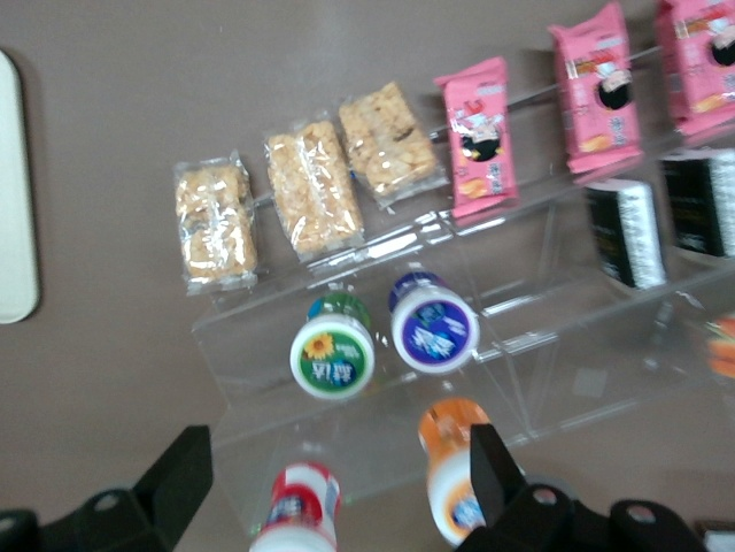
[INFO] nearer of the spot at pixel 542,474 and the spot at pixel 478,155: the spot at pixel 478,155
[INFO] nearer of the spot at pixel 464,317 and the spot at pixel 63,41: the spot at pixel 464,317
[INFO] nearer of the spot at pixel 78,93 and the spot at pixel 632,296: the spot at pixel 632,296
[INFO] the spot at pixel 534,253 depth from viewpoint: 44.5 centimetres
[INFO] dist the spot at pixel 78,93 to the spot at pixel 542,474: 62.0 centimetres
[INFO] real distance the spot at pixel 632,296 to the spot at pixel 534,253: 13.3 centimetres
